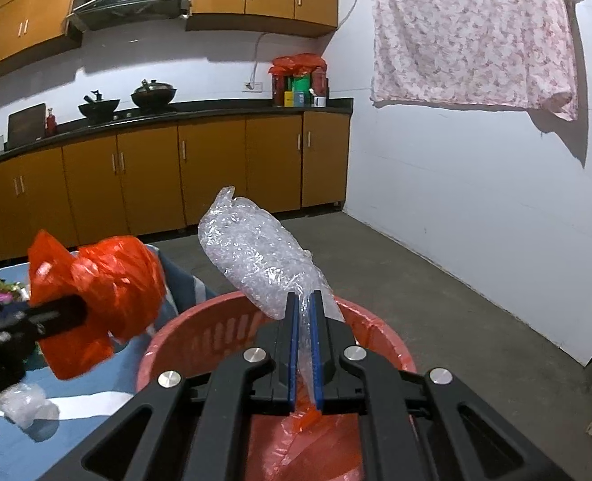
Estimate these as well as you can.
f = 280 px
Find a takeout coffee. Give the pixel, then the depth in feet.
No takeout coffee in view.
Say which is more distant from the camera: the basket at (171, 351) or pixel (387, 93).
Pixel (387, 93).
